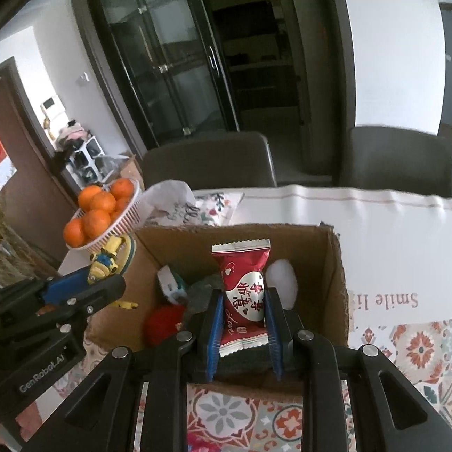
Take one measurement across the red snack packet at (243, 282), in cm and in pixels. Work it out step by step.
Physical span ≈ 6.5 cm
Opposite edges: (240, 241), (248, 347)
Span in the image = √((248 - 240)² + (347 - 241)²) = 106 px
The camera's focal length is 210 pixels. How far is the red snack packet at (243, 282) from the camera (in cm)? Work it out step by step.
Depth = focal length × physical span / span in the image = 210 × 6.5 / 106 = 12.9 cm
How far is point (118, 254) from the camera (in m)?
0.132
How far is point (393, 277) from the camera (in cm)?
28.2
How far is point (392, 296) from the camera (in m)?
0.264
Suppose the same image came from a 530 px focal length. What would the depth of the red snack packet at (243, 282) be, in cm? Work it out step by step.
Depth = focal length × physical span / span in the image = 530 × 6.5 / 106 = 32.5 cm
